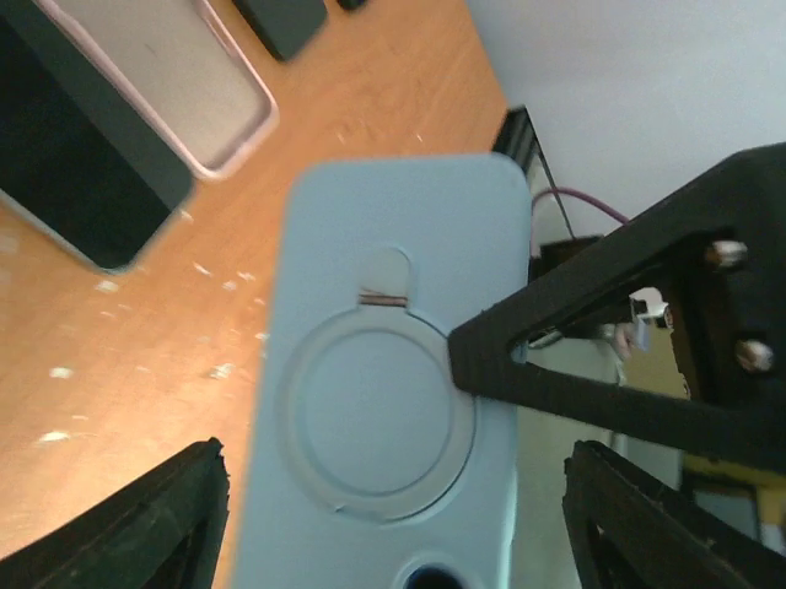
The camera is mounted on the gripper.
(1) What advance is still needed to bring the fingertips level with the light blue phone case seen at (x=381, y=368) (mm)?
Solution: 37 millimeters
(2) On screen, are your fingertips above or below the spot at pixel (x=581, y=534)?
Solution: Above
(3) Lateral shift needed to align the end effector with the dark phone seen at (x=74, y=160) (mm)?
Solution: Left 136 millimeters
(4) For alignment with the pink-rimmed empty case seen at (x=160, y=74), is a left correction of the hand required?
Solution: Yep
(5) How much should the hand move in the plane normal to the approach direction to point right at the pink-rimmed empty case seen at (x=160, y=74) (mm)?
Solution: Left 119 millimeters and up 73 millimeters
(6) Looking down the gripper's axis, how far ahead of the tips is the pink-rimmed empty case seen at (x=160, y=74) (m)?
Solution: 0.191 meters
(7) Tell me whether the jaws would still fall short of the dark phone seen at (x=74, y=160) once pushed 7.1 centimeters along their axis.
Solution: Yep
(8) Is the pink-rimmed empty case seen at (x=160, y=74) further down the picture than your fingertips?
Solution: Nope
